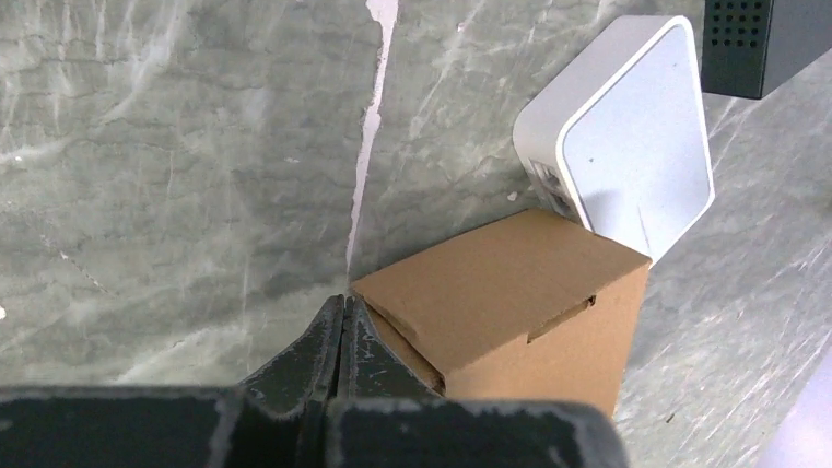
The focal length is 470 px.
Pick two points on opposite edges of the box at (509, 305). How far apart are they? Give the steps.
Actual span: about 9.9 cm
Edges: (352, 288), (636, 319)
Span in the image = sqrt((636 - 352)^2 + (319 - 288)^2) = 286 px
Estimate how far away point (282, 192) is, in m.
0.14
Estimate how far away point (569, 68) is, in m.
0.17
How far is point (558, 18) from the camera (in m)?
0.16
